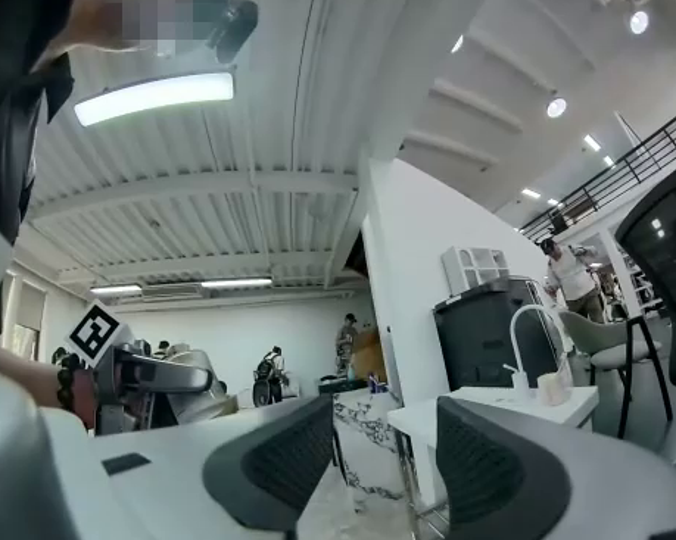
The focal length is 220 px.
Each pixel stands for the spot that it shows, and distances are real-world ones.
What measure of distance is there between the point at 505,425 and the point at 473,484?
2.5 cm

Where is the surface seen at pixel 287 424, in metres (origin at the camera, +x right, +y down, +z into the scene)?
(-0.019, 0.052, 0.067)

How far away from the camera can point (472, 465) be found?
0.048 meters

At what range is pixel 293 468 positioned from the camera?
0.209 feet

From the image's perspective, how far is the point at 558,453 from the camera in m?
0.028

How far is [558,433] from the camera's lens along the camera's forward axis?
3.4 centimetres

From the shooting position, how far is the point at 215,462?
45mm

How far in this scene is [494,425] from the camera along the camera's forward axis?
0.047 metres

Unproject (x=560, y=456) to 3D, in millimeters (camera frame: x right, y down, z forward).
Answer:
(53, 46, 26)

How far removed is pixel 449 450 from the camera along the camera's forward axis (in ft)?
0.201

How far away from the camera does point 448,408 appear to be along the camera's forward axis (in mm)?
67

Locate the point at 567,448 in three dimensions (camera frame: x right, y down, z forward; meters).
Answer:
(0.058, 0.047, 0.028)

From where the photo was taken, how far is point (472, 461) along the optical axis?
0.157 feet
